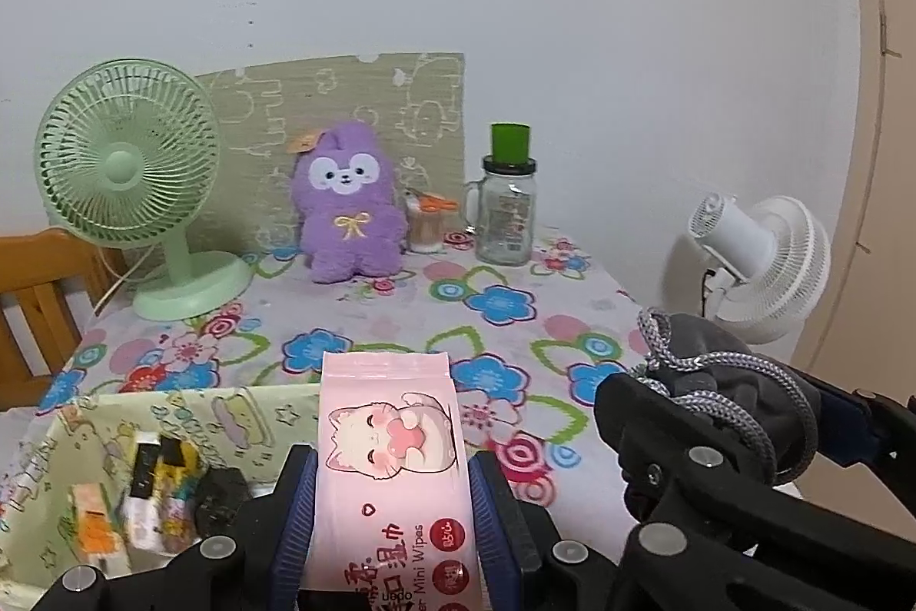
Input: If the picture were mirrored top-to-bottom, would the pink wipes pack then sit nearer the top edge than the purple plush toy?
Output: yes
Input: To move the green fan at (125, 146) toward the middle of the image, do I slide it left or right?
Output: right
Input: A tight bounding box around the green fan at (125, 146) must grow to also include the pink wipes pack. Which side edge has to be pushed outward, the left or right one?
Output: right
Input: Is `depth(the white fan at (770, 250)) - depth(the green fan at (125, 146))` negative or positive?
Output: positive
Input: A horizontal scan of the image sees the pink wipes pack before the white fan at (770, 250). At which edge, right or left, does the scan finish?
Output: right
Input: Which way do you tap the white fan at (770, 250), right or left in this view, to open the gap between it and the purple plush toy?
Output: right
